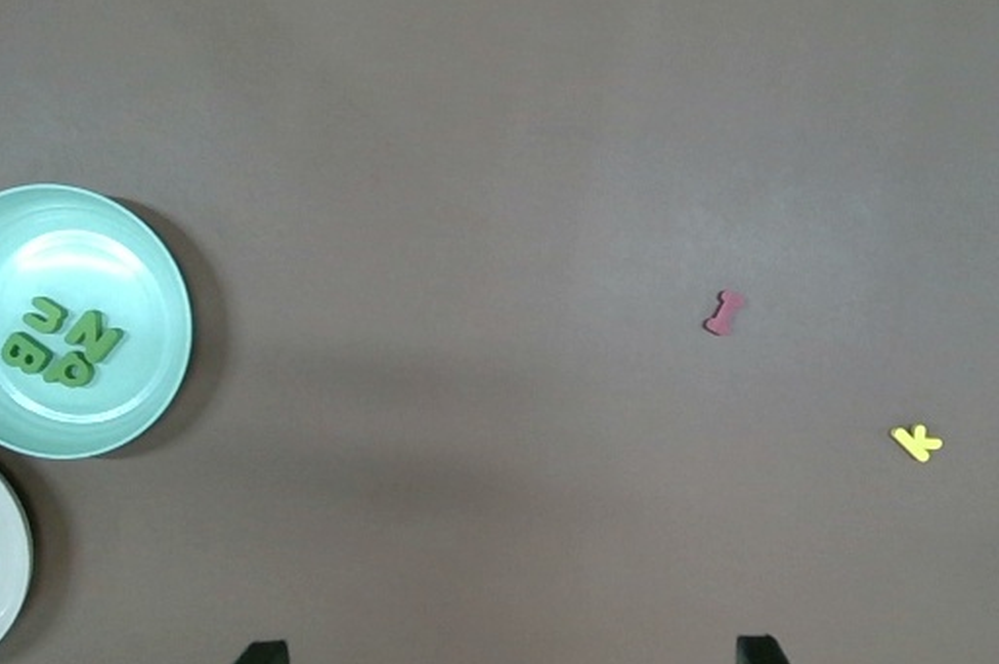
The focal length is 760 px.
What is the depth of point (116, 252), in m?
0.556
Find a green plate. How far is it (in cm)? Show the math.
Position in the image: (45, 270)
Endpoints: (64, 186), (64, 457)
Size in the image = 457 - 186 = 271 px
Real size: about 19.8 cm
Distance from the camera = focal length * real size / size in the image = 760 * 19.8 / 271 = 55.5 cm
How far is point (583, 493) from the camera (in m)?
0.579
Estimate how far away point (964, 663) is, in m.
0.591
